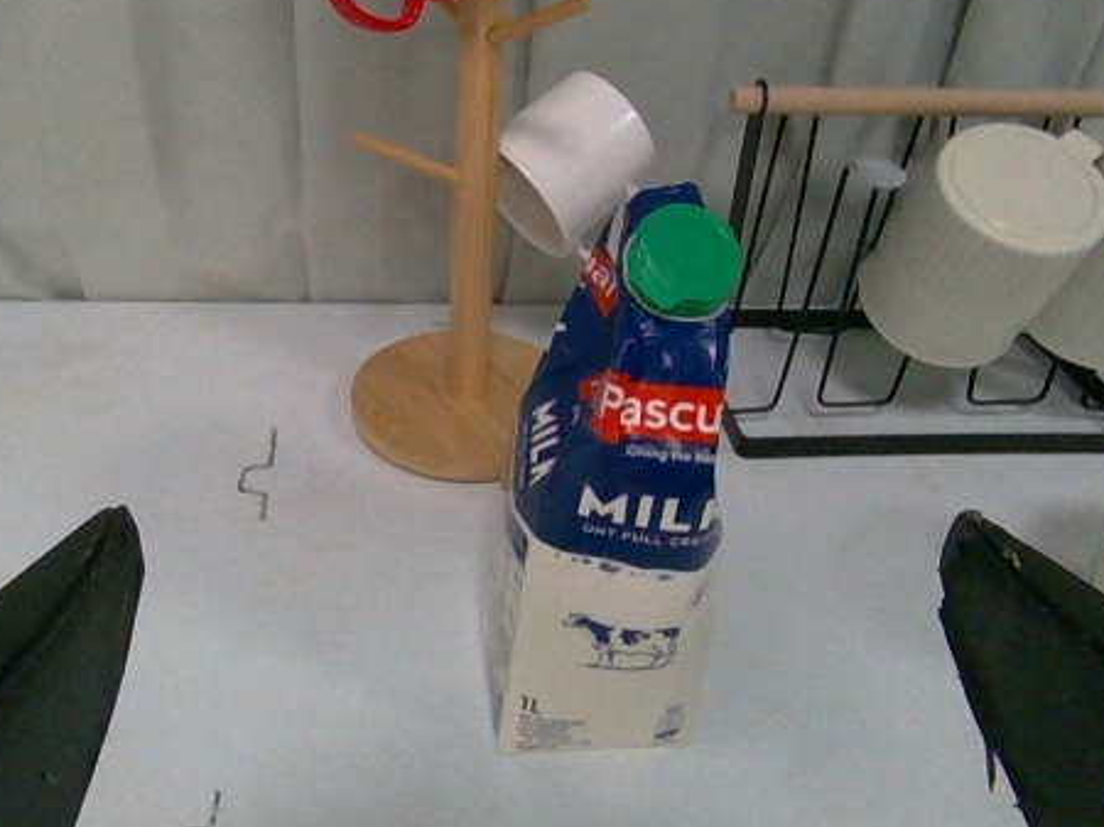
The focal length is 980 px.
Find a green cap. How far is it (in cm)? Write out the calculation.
Location: (683, 253)
Opposite edges: (633, 236), (734, 286)
Span in the image = sqrt((734 - 633)^2 + (286 - 236)^2) = 113 px
Real span: about 3.0 cm
Depth = focal length * real span / span in the image = 980 * 3.0 / 113 = 26.0 cm
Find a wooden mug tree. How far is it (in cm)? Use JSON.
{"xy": [437, 396], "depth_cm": 52.6}
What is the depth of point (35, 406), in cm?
53.9
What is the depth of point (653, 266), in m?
0.265
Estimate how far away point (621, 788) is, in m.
0.344
